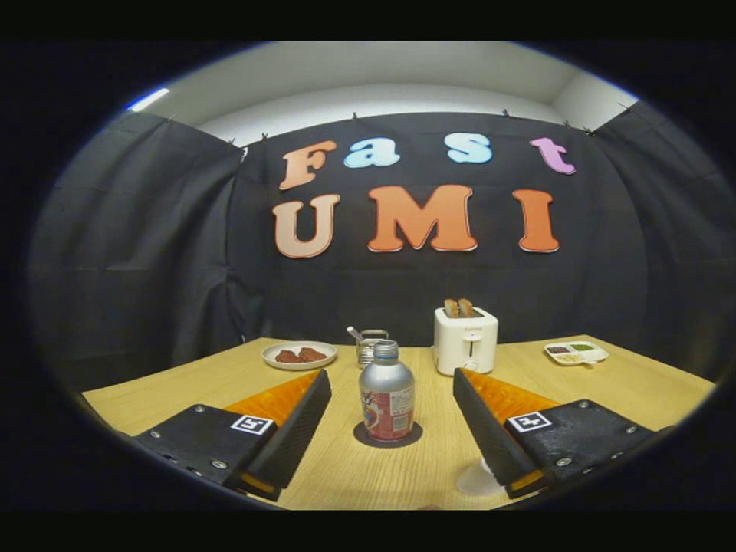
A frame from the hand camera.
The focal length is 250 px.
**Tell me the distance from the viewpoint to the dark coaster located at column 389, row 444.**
288 millimeters

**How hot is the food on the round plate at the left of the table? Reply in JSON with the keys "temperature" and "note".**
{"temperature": null, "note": "The food's temperature can't be told from a photo."}

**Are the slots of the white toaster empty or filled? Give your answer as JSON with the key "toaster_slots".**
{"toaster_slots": "filled"}

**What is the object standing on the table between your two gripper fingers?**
It is a silver metal bottle with a red patterned lower part.

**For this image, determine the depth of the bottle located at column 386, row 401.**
281 millimeters

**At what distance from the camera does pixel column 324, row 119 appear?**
1124 millimeters

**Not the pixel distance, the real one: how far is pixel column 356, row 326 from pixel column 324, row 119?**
1262 millimeters

